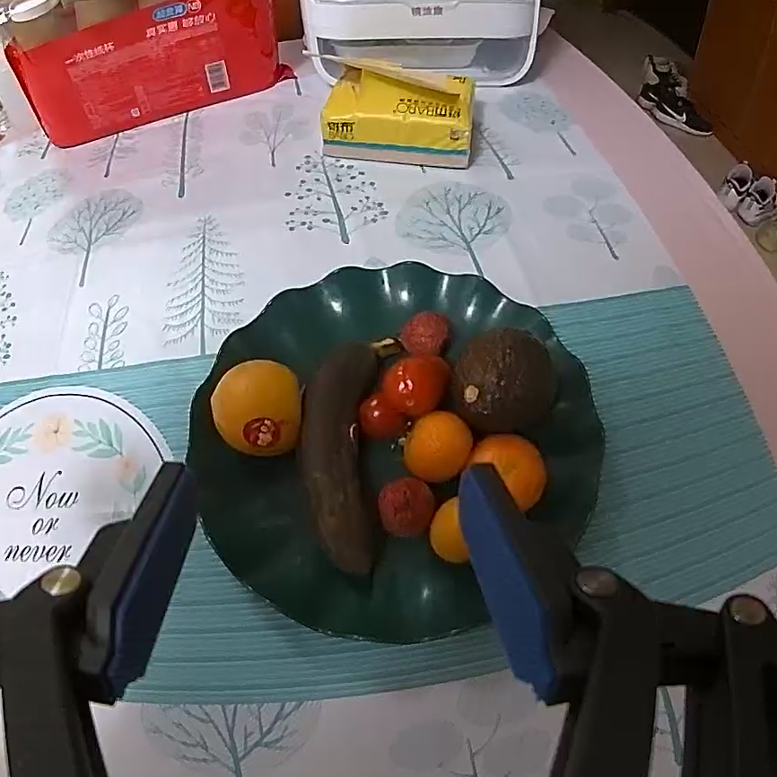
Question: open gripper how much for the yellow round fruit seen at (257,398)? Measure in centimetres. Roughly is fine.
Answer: From the image, the width of the yellow round fruit seen at (257,398) is estimated at 5cm.

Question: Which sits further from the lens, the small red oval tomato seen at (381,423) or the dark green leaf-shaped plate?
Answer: In this photo, of the dark green leaf-shaped plate and the small red oval tomato seen at (381,423), the more distant one is the small red oval tomato.

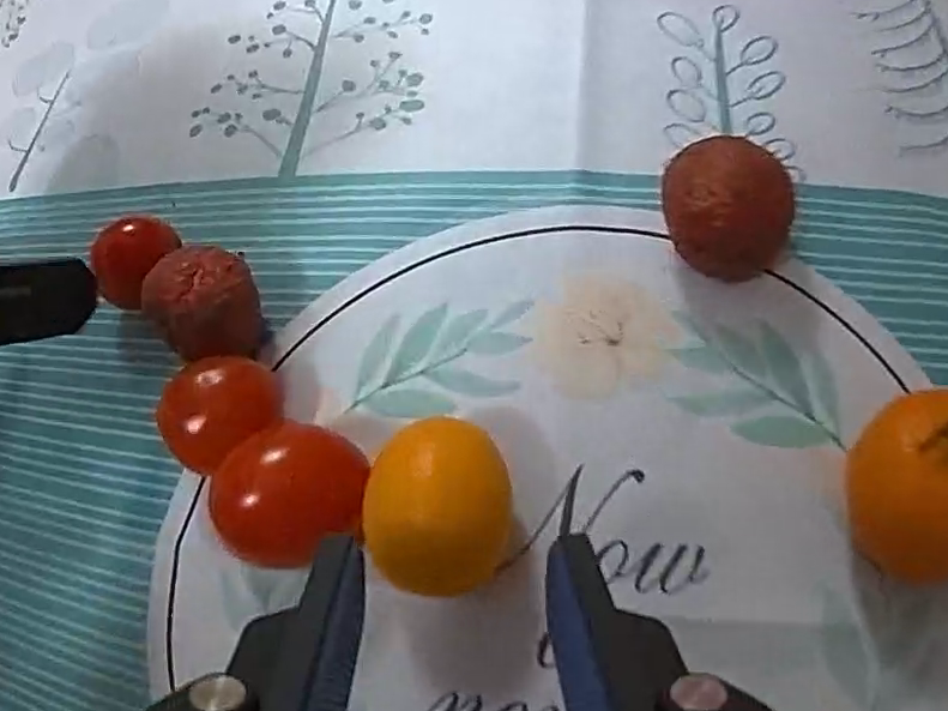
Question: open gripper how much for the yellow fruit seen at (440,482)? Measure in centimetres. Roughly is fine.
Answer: From the image, the width of the yellow fruit seen at (440,482) is estimated at 3cm.

